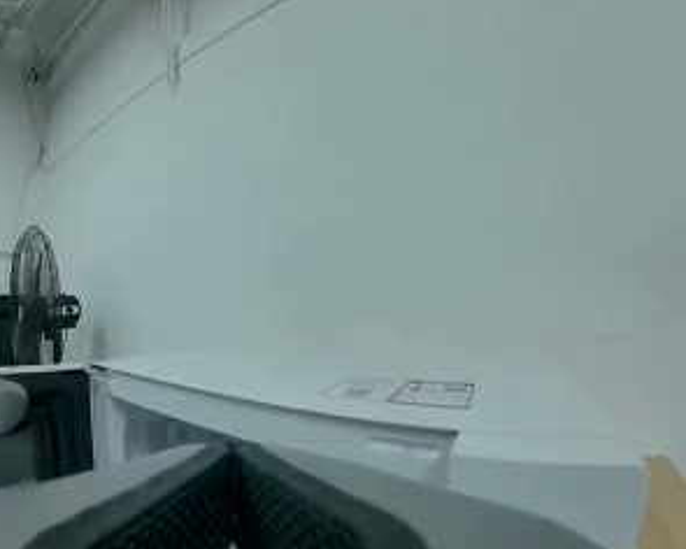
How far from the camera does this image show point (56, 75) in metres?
1.902

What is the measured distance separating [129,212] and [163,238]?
1.006 ft

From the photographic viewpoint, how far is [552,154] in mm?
709

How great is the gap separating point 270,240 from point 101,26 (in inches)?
83.03

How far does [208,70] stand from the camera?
116.4 centimetres

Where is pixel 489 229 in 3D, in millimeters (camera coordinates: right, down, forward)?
(314, -93, 758)

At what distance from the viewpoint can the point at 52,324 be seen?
111.2 cm

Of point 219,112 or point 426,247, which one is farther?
point 219,112

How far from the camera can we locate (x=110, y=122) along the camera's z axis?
1.454 m

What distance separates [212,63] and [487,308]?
4.076ft

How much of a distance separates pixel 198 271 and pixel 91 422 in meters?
0.874

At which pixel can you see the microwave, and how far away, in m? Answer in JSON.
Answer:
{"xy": [289, 405], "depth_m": 0.202}

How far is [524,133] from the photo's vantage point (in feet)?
2.406

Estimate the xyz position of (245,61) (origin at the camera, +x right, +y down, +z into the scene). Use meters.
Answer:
(-0.309, -0.754, 1.085)

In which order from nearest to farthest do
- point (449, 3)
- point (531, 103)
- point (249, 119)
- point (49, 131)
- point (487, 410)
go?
1. point (487, 410)
2. point (531, 103)
3. point (449, 3)
4. point (249, 119)
5. point (49, 131)

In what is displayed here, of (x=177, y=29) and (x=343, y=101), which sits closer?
(x=343, y=101)

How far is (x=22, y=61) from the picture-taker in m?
1.690

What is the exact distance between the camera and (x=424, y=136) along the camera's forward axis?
2.707 feet
